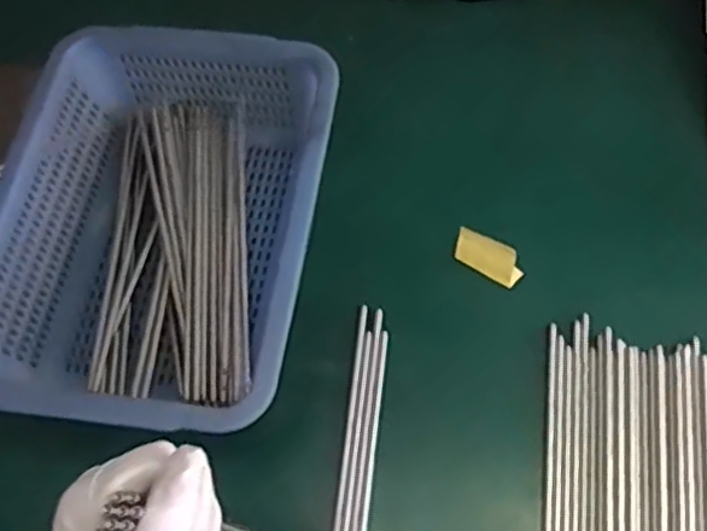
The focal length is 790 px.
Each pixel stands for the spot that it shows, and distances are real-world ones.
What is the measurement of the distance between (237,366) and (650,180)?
1.341ft

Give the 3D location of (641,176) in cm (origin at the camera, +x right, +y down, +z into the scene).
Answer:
(26.5, -8.2, 70.7)

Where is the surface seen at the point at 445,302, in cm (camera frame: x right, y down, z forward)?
(8.2, 3.2, 68.9)

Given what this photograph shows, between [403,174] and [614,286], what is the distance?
218 mm

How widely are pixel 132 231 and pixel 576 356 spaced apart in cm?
35.8

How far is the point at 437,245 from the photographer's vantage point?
2.274 feet

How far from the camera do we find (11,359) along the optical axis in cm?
57.8

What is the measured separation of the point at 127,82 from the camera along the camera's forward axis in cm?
65.8

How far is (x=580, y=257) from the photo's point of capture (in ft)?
2.321

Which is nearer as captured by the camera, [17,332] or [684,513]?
[684,513]

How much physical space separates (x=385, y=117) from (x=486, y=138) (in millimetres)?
95

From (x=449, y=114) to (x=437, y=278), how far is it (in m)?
0.150

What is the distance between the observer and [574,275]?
0.708 meters

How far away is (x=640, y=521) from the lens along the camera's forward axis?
20.90 inches

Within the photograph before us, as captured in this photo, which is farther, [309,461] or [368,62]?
[368,62]

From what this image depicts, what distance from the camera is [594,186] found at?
2.328 feet

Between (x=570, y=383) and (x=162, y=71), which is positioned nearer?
(x=570, y=383)

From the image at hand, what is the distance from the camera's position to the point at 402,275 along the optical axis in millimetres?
674

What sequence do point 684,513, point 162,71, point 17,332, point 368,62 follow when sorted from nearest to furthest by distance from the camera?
point 684,513
point 17,332
point 162,71
point 368,62

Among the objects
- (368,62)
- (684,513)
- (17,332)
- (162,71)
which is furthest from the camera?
(368,62)

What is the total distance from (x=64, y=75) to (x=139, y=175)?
9.5 centimetres

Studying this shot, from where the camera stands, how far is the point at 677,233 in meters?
0.698

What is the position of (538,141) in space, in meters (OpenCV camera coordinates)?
(0.170, -0.114, 0.711)
